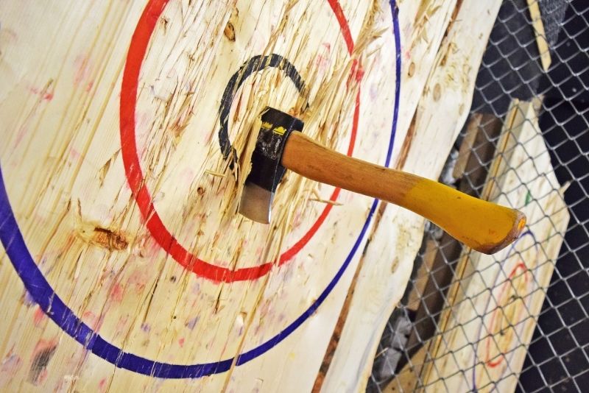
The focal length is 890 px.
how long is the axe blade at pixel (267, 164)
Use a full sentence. The span of the axe blade at pixel (267, 164) along its longest direction is 13.0cm.
